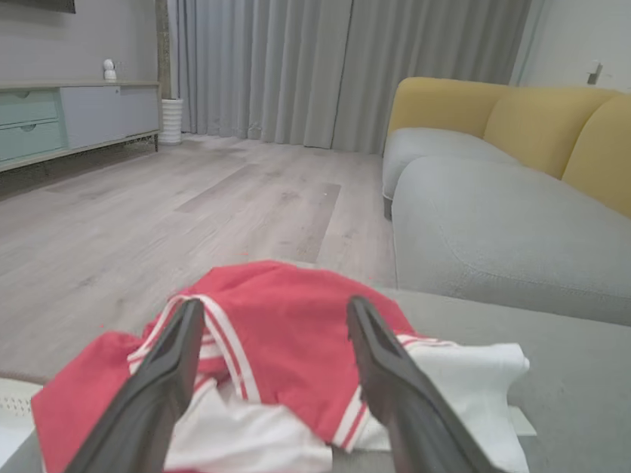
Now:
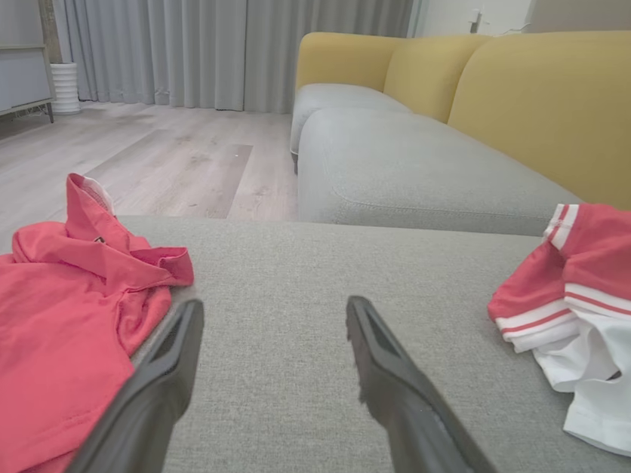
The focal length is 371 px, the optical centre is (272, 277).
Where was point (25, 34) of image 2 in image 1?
[140, 70]
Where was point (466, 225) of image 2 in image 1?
[608, 309]
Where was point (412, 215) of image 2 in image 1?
[545, 292]
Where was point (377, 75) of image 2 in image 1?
[478, 122]
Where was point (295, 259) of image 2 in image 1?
hidden
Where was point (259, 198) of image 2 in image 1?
[349, 241]
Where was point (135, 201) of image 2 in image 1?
[229, 235]
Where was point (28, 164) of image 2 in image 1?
[134, 189]
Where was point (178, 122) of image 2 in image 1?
[269, 157]
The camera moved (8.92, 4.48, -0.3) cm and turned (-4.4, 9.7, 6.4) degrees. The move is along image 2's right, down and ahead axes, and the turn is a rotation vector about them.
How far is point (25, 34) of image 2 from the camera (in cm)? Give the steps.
Match in image 1: (140, 70)
Lens distortion: too large to triangulate
Depth by eye ≈ 270.4 cm
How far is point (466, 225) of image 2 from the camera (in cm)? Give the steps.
Match in image 1: (608, 309)
Lens distortion: too large to triangulate
Depth by eye ≈ 68.1 cm
